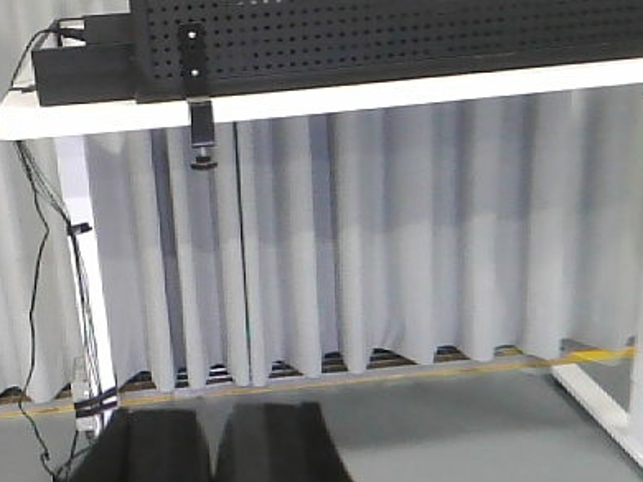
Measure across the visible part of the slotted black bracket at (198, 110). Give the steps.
True span ≈ 18.0 cm
Edges: (189, 22), (205, 168)
Span in the image = √((205 − 189)² + (168 − 22)²) = 147 px
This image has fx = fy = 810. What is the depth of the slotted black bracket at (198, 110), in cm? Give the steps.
Depth = focal length × true span / span in the image = 810 × 18.0 / 147 = 99.2 cm
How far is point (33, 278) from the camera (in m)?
1.848
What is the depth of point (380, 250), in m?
1.903
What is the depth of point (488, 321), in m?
1.956
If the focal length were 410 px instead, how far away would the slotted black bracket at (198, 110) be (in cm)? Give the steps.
Depth = focal length × true span / span in the image = 410 × 18.0 / 147 = 50.2 cm
